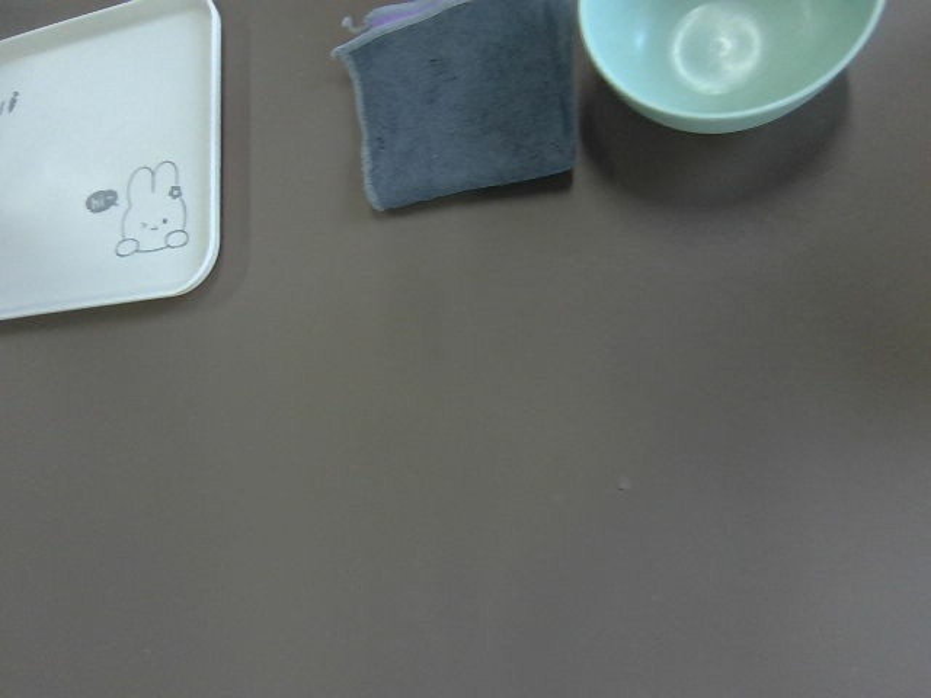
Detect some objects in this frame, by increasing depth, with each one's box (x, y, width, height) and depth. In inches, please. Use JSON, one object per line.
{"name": "light green bowl", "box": [579, 0, 305, 134], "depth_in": 13.9}
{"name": "gray cloth", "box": [333, 0, 243, 209], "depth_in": 15.5}
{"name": "white tray", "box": [0, 0, 221, 320], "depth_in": 19.0}

